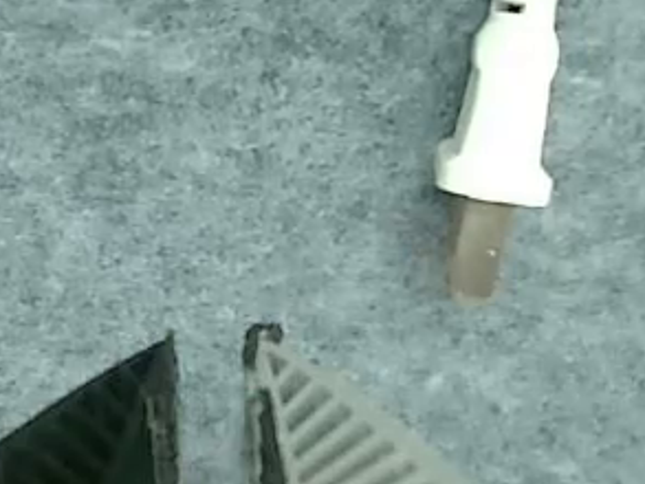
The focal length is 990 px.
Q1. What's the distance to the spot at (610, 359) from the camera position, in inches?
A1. 6.5 inches

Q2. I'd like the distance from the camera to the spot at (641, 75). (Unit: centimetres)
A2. 14.7 centimetres

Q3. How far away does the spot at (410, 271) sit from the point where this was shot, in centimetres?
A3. 15.7 centimetres

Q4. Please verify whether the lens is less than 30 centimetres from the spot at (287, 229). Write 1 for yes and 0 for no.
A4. 1

